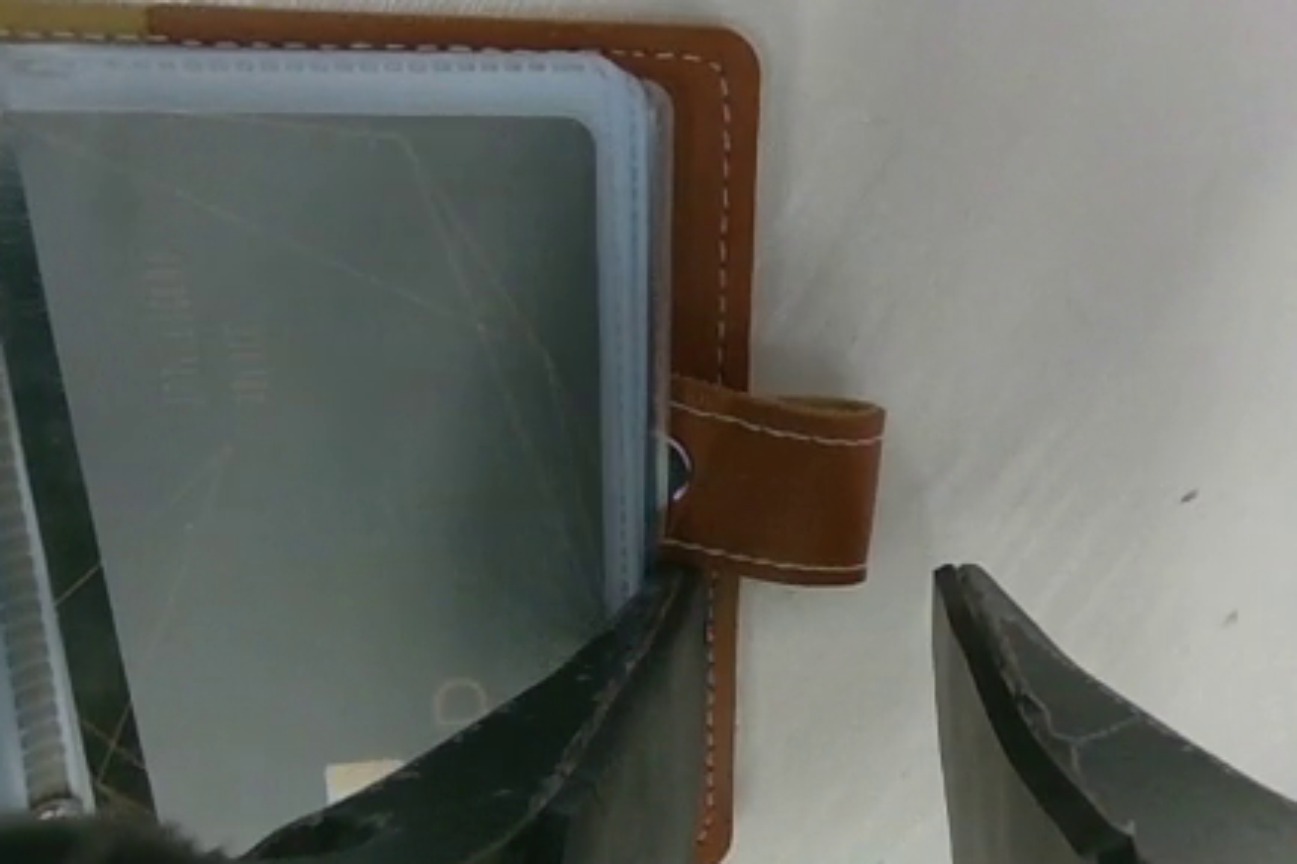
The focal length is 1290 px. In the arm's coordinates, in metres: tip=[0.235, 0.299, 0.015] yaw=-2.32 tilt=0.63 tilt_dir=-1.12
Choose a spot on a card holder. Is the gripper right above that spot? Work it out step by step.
Card holder: at (767, 491)
Where the gripper would land: (814, 588)
Gap right in the image ~ -0.007 m
Gap up in the image ~ 0.014 m
Image right, in the arm's axes = (cos(yaw), sin(yaw)) = (cos(-2.32), sin(-2.32)) = (-0.681, -0.732)
Image up, in the arm's axes = (-sin(yaw), cos(yaw)) = (0.732, -0.681)
Move = gap right * image right + gap up * image up = -0.007 * (-0.681, -0.732) + 0.014 * (0.732, -0.681) = (0.015, -0.004) m
New position = tip + move = (0.235, 0.299) + (0.015, -0.004) = (0.250, 0.295) m
Length of the move = sqrt(0.015**2 + (-0.004)**2) = 0.016 m
Lined up (within 0.02 m)? 0.016 < 0.02, so yes
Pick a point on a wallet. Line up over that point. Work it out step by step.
Wallet: at (253, 292)
Where the gripper would land: (814, 588)
Gap right in the image ~ -0.056 m
Gap up in the image ~ 0.038 m
Image right, in the arm's axes = (cos(yaw), sin(yaw)) = (cos(-2.32), sin(-2.32)) = (-0.681, -0.732)
Image up, in the arm's axes = (-sin(yaw), cos(yaw)) = (0.732, -0.681)
Move = gap right * image right + gap up * image up = -0.056 * (-0.681, -0.732) + 0.038 * (0.732, -0.681) = (0.066, 0.015) m
New position = tip + move = (0.235, 0.299) + (0.066, 0.015) = (0.301, 0.314) m
Length of the move = sqrt(0.066**2 + 0.015**2) = 0.068 m
Lined up already (within 0.02 m)? 0.068 >= 0.02, so no
